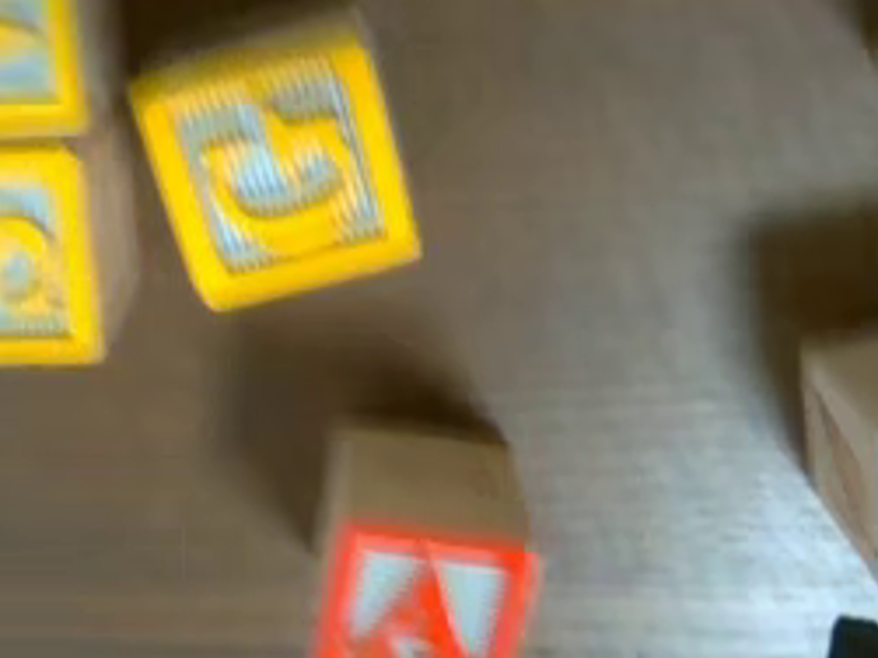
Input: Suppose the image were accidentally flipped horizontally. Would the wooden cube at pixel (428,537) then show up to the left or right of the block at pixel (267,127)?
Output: left
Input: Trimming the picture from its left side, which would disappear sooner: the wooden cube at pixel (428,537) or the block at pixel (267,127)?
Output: the block
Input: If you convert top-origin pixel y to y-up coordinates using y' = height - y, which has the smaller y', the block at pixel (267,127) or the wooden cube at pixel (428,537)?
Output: the wooden cube
